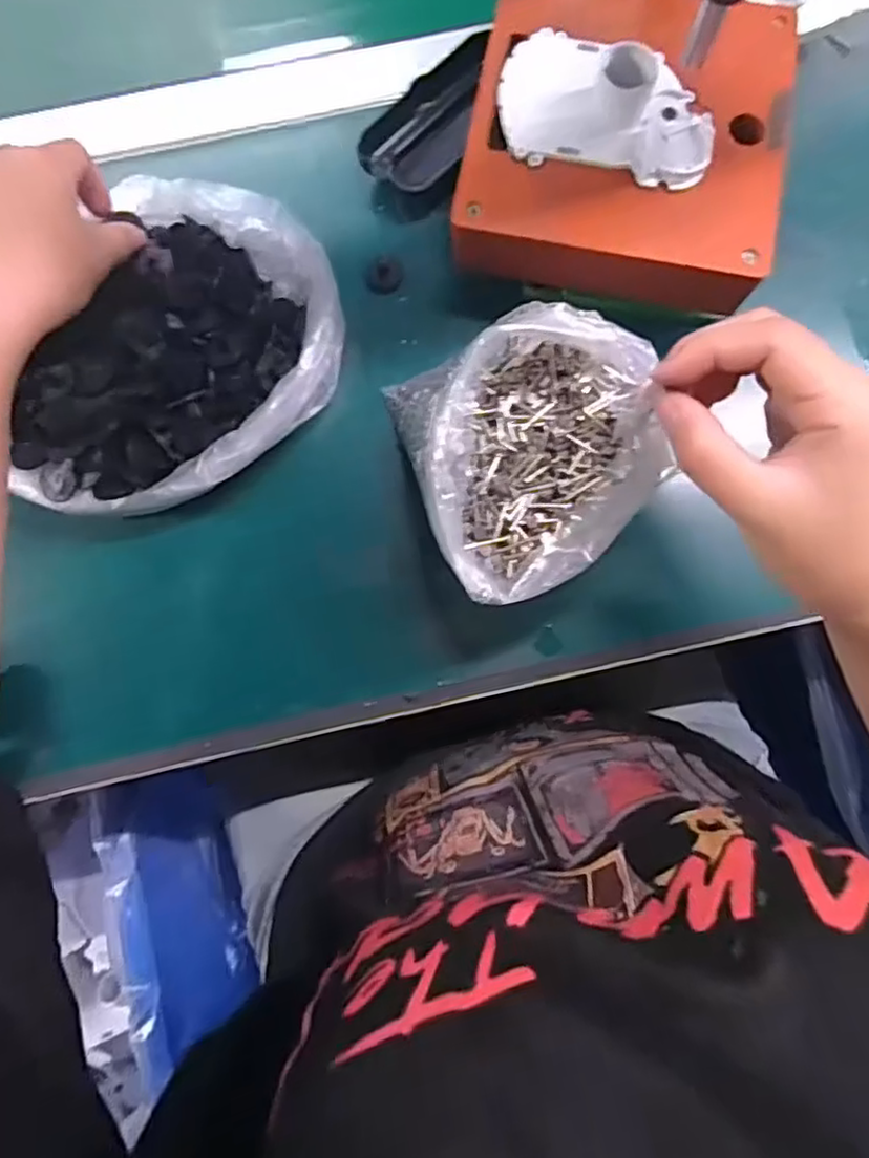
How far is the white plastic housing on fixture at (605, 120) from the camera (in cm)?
33.0
